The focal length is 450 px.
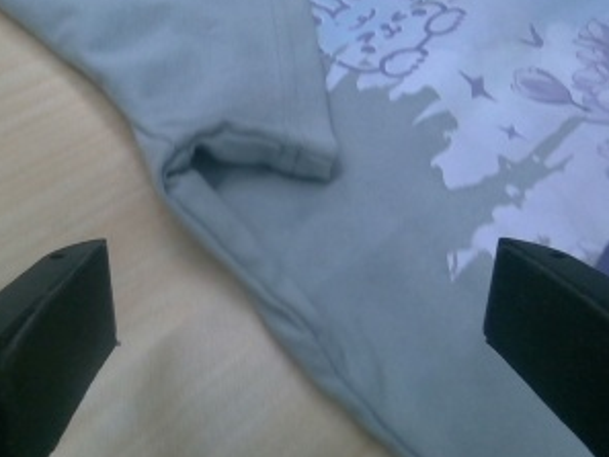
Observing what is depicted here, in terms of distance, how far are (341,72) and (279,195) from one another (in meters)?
0.065

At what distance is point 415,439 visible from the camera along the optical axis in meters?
0.117

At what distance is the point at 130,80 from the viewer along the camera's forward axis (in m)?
0.152

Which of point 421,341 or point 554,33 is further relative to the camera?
point 554,33

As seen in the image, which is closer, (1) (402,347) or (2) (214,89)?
(1) (402,347)

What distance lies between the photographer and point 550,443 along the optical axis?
0.121 meters

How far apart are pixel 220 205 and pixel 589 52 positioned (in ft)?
0.566

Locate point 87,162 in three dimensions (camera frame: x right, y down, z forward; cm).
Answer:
(-7.7, -2.3, 15.0)

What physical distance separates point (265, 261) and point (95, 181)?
6.8 cm

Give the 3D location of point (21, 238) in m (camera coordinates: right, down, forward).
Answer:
(-0.091, 0.003, 0.133)

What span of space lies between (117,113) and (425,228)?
11.8 cm

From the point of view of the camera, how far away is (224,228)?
12.9 cm

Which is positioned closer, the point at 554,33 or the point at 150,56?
the point at 150,56

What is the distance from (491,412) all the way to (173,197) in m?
0.104

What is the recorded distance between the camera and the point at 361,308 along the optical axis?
0.131 m

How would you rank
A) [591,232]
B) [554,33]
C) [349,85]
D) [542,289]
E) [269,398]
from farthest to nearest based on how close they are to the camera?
[554,33] → [349,85] → [591,232] → [269,398] → [542,289]

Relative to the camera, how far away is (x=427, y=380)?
0.124 m

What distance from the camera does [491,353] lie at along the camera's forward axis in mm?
130

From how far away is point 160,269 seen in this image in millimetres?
134

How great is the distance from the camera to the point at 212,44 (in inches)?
7.17

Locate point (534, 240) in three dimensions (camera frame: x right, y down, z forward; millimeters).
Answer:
(72, 4, 149)

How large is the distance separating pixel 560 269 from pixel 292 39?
145 mm

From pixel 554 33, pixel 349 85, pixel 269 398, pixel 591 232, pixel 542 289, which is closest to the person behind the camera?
pixel 542 289
